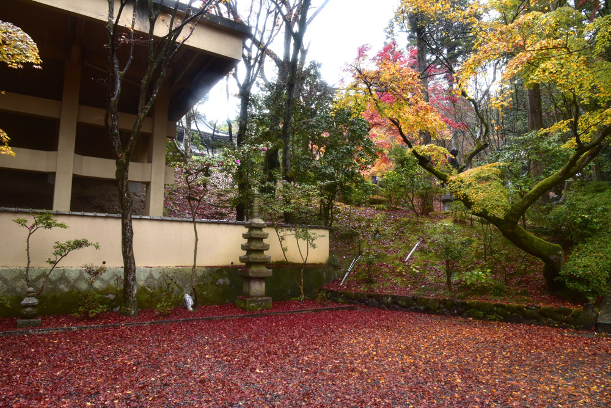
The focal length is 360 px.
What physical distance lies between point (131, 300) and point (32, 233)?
192cm

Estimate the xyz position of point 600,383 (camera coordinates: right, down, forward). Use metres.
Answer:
(3.25, 1.98, 4.02)

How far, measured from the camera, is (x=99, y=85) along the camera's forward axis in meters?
10.0

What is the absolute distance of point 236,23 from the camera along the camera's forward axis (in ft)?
26.3

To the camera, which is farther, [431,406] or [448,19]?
[448,19]

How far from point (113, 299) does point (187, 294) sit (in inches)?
51.5

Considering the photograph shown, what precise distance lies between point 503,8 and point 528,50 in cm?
260

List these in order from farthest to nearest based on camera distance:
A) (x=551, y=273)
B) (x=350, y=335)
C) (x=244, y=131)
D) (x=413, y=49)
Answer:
(x=413, y=49) → (x=244, y=131) → (x=551, y=273) → (x=350, y=335)

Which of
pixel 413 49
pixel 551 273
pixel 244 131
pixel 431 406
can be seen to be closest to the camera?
pixel 431 406

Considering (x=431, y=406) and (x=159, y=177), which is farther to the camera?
(x=159, y=177)

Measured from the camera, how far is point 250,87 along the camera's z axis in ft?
39.2

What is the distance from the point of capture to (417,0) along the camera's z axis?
9.48 meters

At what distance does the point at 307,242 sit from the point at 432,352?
14.6ft

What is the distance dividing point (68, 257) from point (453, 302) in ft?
24.8

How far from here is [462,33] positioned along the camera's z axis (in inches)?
543

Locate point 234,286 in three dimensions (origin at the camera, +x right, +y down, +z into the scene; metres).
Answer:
(-1.59, 1.85, 8.19)

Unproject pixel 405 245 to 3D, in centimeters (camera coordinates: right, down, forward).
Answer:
(297, 123, 1085)

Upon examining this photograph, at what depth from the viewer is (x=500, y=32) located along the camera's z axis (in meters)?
7.32

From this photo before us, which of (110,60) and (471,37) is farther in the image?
(471,37)

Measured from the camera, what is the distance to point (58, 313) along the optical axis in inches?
241

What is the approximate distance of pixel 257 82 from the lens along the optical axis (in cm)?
1272

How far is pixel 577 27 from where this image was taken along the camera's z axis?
8.98 meters

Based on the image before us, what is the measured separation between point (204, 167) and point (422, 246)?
6646 millimetres
